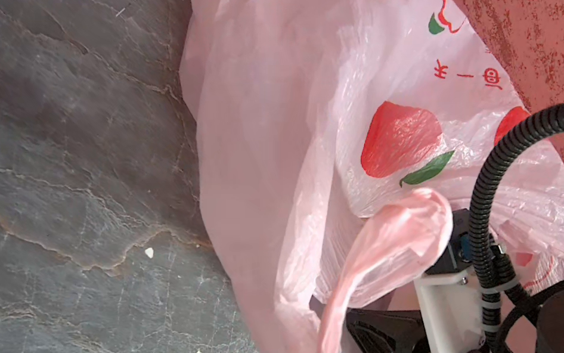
How far does point (53, 31) lie from the point of view of this shot (centimeters)? Tell me briefly. -> Depth: 25.7cm.
How far is point (136, 30) from where the picture was taken (centimeters)? Answer in a sentence. -> I'd estimate 29.7cm.
Please estimate how far point (53, 31) lies from point (12, 98). Use centimeters. Tell me briefly. -> Looks like 4.5cm.
Is point (12, 98) or point (497, 15) the nearer one? Answer in a sentence. -> That would be point (12, 98).
depth of point (111, 160)
Use centimeters. Tell me briefly. -> 27.1cm.
So how far away from us is point (391, 343) in this picture (centimeters)? Tell me briefly. -> 27.3cm.
